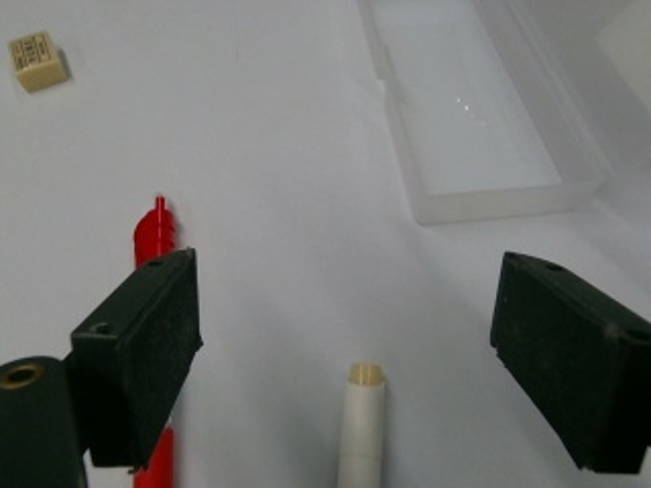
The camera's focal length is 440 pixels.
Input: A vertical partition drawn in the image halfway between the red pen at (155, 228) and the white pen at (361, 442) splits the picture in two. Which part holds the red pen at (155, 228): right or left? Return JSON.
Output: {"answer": "left"}
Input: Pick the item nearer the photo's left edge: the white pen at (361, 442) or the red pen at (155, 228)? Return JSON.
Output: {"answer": "the red pen"}
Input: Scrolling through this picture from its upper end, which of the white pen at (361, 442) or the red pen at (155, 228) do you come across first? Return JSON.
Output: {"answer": "the red pen"}
